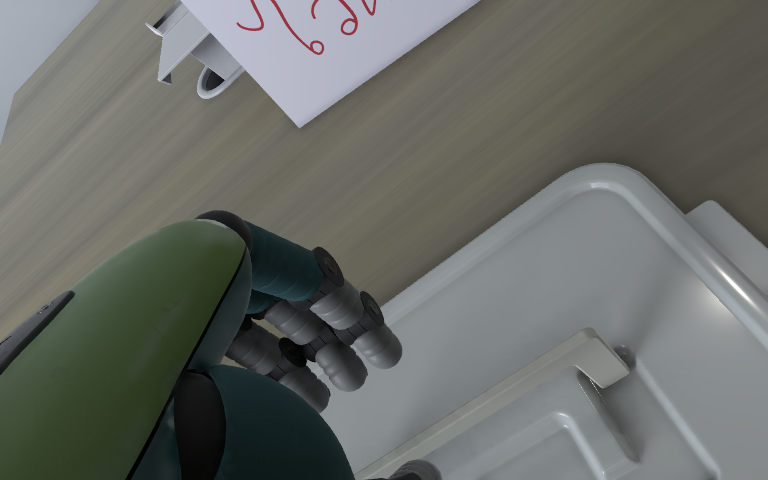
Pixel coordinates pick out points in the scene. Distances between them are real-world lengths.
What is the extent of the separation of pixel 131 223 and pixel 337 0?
30.6 cm

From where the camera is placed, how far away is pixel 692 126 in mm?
256

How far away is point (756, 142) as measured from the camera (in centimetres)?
23.6

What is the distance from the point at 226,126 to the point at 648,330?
1.365 ft

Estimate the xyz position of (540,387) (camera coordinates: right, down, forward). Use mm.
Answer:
(66, 62, 234)

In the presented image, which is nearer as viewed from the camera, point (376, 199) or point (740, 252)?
point (740, 252)

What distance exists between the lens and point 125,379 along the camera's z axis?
84 mm

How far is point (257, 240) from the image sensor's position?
146mm

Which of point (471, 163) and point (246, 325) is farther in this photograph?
point (471, 163)

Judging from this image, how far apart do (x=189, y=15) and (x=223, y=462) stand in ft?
1.714

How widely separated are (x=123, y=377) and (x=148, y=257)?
0.110 ft

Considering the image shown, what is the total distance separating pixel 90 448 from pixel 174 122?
570 mm

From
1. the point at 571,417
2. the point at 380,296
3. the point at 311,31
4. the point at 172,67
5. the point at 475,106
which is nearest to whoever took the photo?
the point at 571,417

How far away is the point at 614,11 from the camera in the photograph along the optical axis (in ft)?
1.027

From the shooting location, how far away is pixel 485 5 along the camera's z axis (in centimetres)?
38.0

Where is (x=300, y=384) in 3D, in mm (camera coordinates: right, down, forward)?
(-30, 53, 202)

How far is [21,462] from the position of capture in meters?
0.069

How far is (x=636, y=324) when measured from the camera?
0.223 m

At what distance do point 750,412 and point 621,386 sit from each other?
44 mm

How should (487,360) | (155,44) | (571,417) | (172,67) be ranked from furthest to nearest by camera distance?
1. (155,44)
2. (172,67)
3. (487,360)
4. (571,417)

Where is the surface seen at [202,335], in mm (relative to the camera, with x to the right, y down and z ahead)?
(-33, 18, 102)

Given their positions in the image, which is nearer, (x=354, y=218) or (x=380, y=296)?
(x=380, y=296)

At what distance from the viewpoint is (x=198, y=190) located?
495mm
